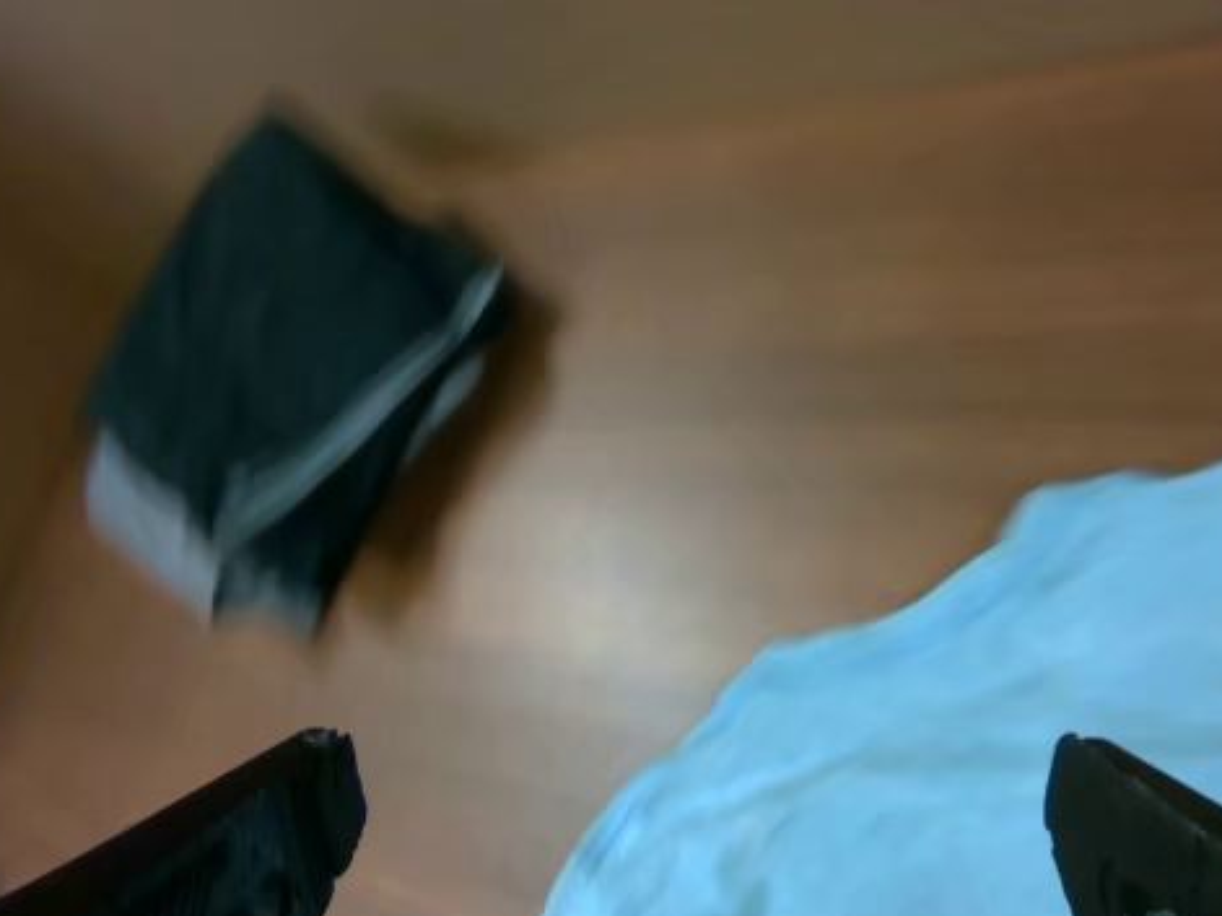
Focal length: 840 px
width of the folded black garment at [294, 390] in scene: 204 millimetres
